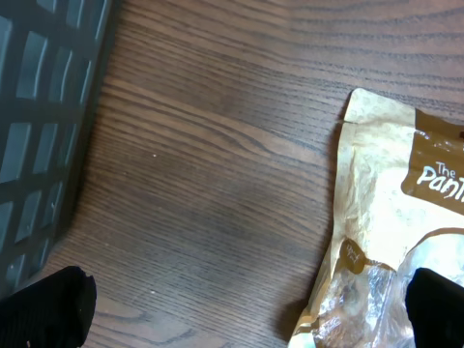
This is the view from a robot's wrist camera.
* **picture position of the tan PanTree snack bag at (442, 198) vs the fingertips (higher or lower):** higher
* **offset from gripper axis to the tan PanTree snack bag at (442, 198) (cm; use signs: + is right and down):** 12.7, 2.7
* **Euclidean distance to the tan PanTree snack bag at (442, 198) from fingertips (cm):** 16.3
